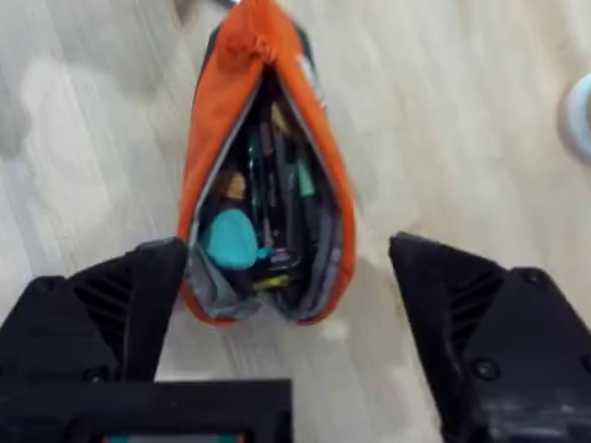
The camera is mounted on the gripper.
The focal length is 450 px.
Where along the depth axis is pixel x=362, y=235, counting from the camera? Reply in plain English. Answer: It's 36.0 centimeters away.
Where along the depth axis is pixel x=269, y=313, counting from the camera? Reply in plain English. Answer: It's 34.8 centimeters away.
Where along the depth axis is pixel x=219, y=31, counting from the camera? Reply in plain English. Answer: It's 31.6 centimeters away.
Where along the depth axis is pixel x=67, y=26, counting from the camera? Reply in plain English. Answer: It's 33.7 centimeters away.
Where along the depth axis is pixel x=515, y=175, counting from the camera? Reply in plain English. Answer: It's 38.0 centimeters away.
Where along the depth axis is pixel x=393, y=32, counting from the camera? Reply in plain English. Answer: It's 37.1 centimeters away.
